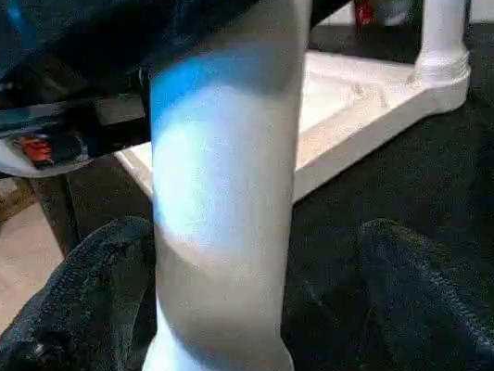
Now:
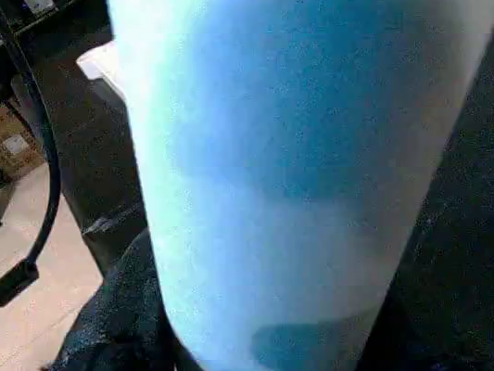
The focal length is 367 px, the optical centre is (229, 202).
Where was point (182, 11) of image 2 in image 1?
[190, 212]
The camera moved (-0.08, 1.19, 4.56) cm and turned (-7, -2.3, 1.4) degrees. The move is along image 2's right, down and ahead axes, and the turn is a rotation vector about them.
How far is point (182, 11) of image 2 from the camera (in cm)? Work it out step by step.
Match in image 1: (190, 212)
Lens distortion: small
With the camera's turn undone = (190, 212) rotated by (7, 2.3, -1.4) degrees = (204, 168)
Parallax in y = 168 - 11 = 157 px
Pixels from centre = 168 - 202 = -34 px
Depth = (focal length * move down - pixels from centre * move ahead) / parallax = (367 * 1.19 - (-34) * 4.56) / 157 = (436.73 - (-155.04)) / 157 = 591.77 / 157 = 3.8 cm
